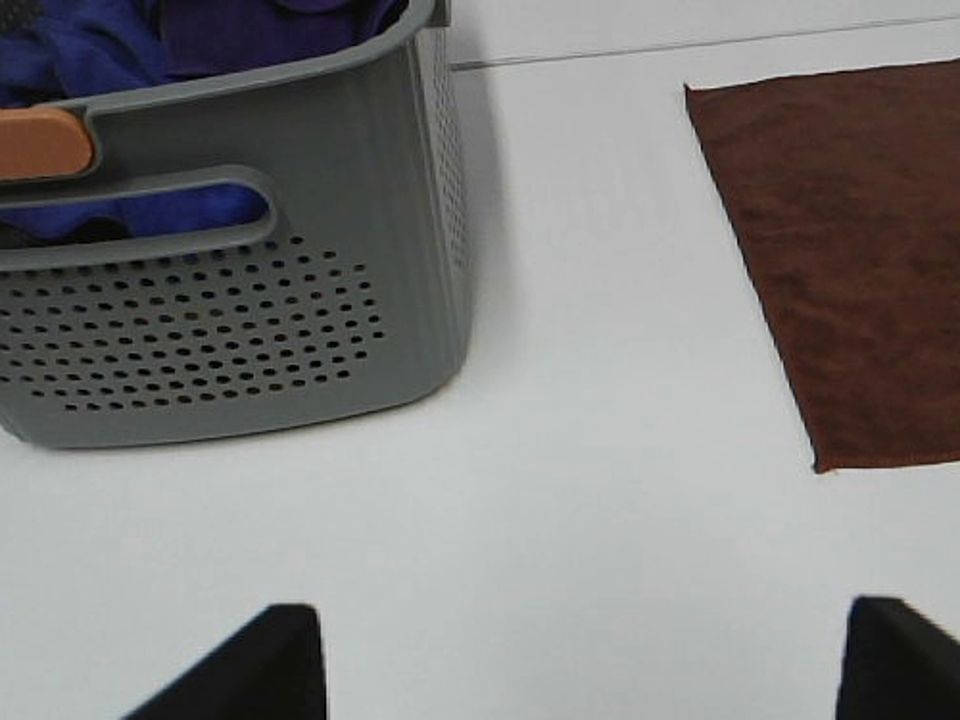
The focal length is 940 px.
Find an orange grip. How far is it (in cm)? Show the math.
Pixel: (25, 139)
Opposite edges: (31, 108), (31, 179)
Size in pixels = 179 − 108 = 71 px
Physical size ≈ 2.4 cm
Distance from the camera = focal length × physical size / size in pixels = 940 × 2.4 / 71 = 31.8 cm
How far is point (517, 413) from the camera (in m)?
0.48
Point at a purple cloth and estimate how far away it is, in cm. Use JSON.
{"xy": [227, 35], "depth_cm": 49.7}
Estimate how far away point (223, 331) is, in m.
0.41
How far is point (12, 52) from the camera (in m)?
0.50
